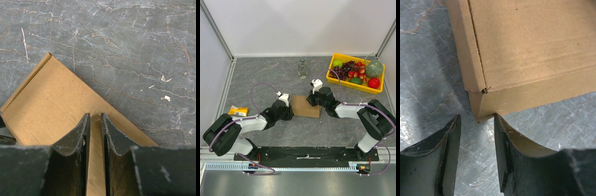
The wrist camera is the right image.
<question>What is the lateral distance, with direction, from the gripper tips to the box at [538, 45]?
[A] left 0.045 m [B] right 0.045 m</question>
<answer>[B]</answer>
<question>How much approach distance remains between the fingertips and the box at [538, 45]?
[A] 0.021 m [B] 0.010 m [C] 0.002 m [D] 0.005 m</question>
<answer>[A]</answer>
